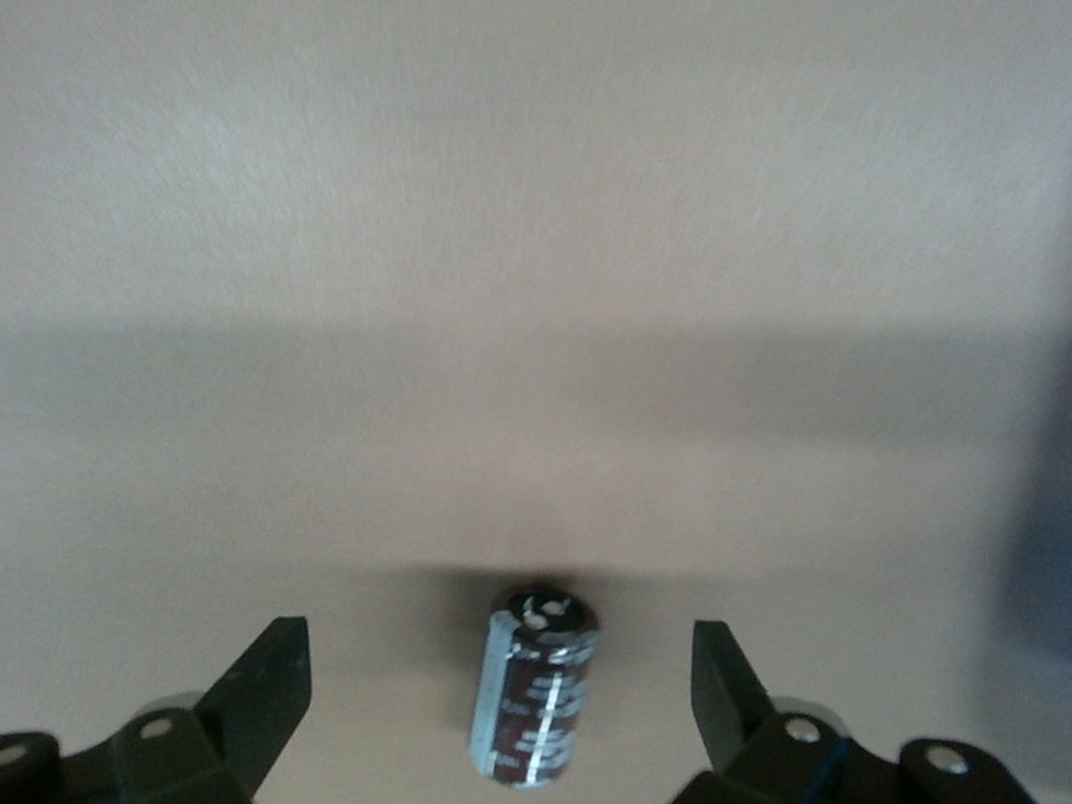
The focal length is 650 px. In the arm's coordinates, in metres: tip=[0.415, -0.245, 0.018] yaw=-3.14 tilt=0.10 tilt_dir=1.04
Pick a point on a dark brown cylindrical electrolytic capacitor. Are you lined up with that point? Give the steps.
Dark brown cylindrical electrolytic capacitor: pixel (545, 632)
Spot straight below the gripper: (501, 650)
Error right in the picture ~ 0.011 m
Error up in the picture ~ 0.003 m
Picture right, in the arm's axes = (cos(yaw), sin(yaw)) = (cos(-3.14), sin(-3.14)) = (-1.000, -0.002)
Picture up, in the arm's axes = (-sin(yaw), cos(yaw)) = (0.002, -1.000)
Move = error right * picture right + error up * picture up = 0.011 * (-1.000, -0.002) + 0.003 * (0.002, -1.000) = (-0.011, -0.003) m
New position = tip + move = (0.415, -0.245) + (-0.011, -0.003) = (0.404, -0.248) m
Distance to move = sqrt((-0.011)**2 + (-0.003)**2) = 0.011 m
Lined up (within 0.02 m)? 0.011 < 0.02, so yes
